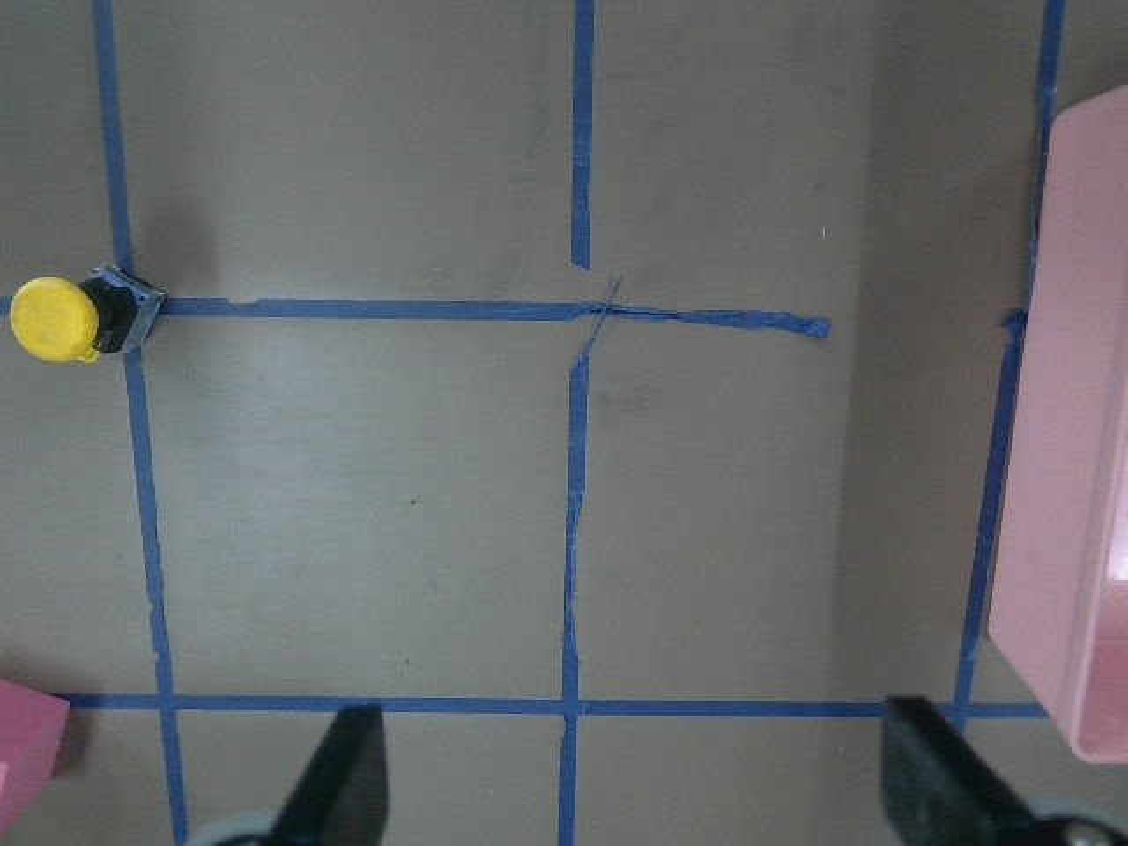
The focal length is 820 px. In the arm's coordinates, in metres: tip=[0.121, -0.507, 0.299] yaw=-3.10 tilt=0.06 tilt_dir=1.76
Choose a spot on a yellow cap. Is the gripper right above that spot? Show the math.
Yellow cap: at (53, 316)
Spot straight below the gripper: (587, 443)
Offset right in the image ≈ -0.240 m
Offset up in the image ≈ 0.080 m
Image right, in the arm's axes = (cos(yaw), sin(yaw)) = (cos(-3.10), sin(-3.10)) = (-0.999, -0.042)
Image up, in the arm's axes = (-sin(yaw), cos(yaw)) = (0.042, -0.999)
Move = offset right * image right + offset up * image up = -0.240 * (-0.999, -0.042) + 0.080 * (0.042, -0.999) = (0.243, -0.070) m
Target = tip + move = (0.121, -0.507) + (0.243, -0.070) = (0.364, -0.577) m
Distance to move = sqrt(0.243^2 + (-0.070)^2) = 0.253 m
Lined up (within 0.02 m)? 0.253 >= 0.02, so no
